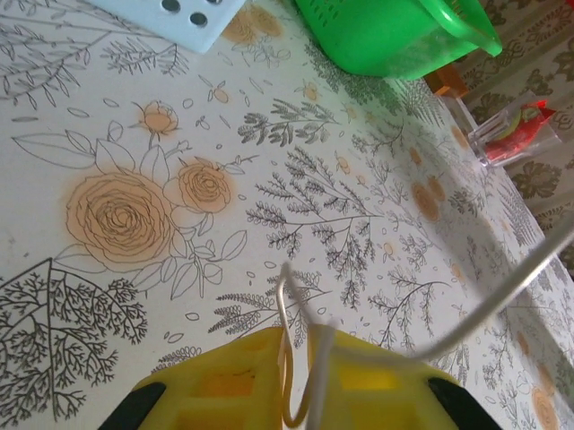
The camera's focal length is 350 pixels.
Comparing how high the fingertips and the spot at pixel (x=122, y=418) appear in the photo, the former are higher.
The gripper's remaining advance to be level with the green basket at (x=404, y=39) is 23.5 cm.
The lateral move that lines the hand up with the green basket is 8.6 cm to the right.
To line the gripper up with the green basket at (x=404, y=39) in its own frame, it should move 8.6 cm to the right and 7.7 cm up.
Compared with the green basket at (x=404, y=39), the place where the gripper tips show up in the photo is lower.
